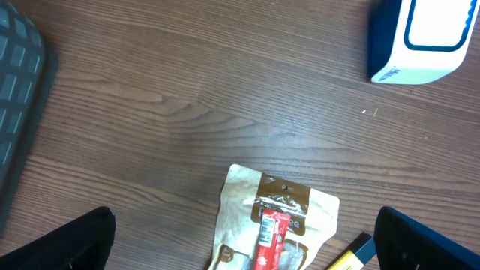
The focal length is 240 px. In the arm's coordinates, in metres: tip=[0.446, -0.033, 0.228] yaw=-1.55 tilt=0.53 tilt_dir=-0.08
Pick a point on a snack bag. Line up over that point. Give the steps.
Snack bag: at (257, 193)
Where the gripper would land: (230, 173)
Error right in the image ≈ 0.034 m
Error up in the image ≈ -0.026 m
Image right, in the arm's axes = (cos(yaw), sin(yaw)) = (cos(-1.55), sin(-1.55)) = (0.021, -1.000)
Image up, in the arm's axes = (-sin(yaw), cos(yaw)) = (1.000, 0.021)
Move = error right × image right + error up × image up = 0.034 × (0.021, -1.000) + (-0.026) × (1.000, 0.021) = (-0.025, -0.035) m
New position = tip + move = (0.446, -0.033) + (-0.025, -0.035) = (0.421, -0.068) m
Distance to move = √((-0.025)² + (-0.035)²) = 0.043 m
Lined up already (within 0.02 m)? 0.043 ≥ 0.02, so no
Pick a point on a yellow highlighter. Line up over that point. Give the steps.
Yellow highlighter: at (357, 256)
Where the gripper would land: (230, 173)
Error right in the image ≈ 0.165 m
Error up in the image ≈ -0.106 m
Image right, in the arm's axes = (cos(yaw), sin(yaw)) = (cos(-1.55), sin(-1.55)) = (0.021, -1.000)
Image up, in the arm's axes = (-sin(yaw), cos(yaw)) = (1.000, 0.021)
Move = error right × image right + error up × image up = 0.165 × (0.021, -1.000) + (-0.106) × (1.000, 0.021) = (-0.103, -0.167) m
New position = tip + move = (0.446, -0.033) + (-0.103, -0.167) = (0.343, -0.200) m
Distance to move = √((-0.103)² + (-0.167)²) = 0.196 m
Lined up already (within 0.02 m)? 0.196 ≥ 0.02, so no
